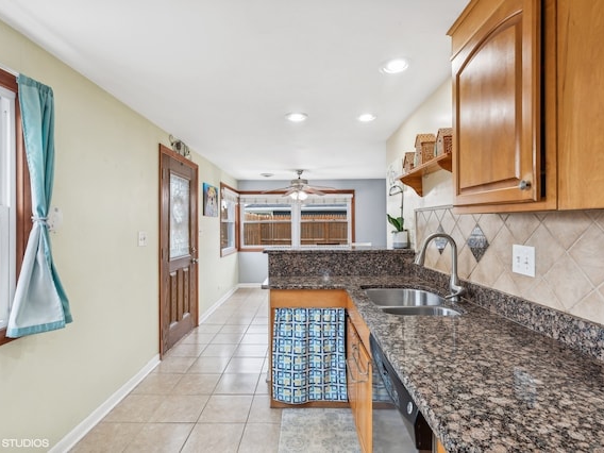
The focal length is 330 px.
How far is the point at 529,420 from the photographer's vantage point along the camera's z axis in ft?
2.20

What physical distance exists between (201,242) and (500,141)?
13.0 ft

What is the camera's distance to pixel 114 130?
2427mm

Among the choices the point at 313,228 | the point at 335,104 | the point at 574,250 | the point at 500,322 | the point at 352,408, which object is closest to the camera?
the point at 574,250

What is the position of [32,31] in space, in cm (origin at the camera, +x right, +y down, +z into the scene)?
(-130, -94, 158)

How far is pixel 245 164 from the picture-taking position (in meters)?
4.93

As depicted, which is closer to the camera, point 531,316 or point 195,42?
point 531,316

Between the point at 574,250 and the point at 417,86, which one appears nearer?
the point at 574,250

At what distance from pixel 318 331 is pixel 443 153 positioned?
1350 millimetres

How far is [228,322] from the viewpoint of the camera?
4.31 meters

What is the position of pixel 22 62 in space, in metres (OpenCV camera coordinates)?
(-1.39, -0.82, 1.63)

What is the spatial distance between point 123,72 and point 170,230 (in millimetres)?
1760

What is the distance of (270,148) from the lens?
13.0 ft

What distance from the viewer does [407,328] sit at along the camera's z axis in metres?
1.31

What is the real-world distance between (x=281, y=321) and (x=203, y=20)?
176cm

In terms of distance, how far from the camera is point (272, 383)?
230cm

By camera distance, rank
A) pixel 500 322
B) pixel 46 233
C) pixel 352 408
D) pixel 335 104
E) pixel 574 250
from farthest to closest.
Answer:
pixel 335 104, pixel 352 408, pixel 46 233, pixel 500 322, pixel 574 250

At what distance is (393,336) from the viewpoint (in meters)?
1.21

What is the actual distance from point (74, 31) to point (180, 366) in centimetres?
264

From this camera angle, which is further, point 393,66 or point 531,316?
point 393,66

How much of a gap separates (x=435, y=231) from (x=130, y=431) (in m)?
2.36

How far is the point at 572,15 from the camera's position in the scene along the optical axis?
0.78m

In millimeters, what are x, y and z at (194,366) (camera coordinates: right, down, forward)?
(-986, 1279, 3007)
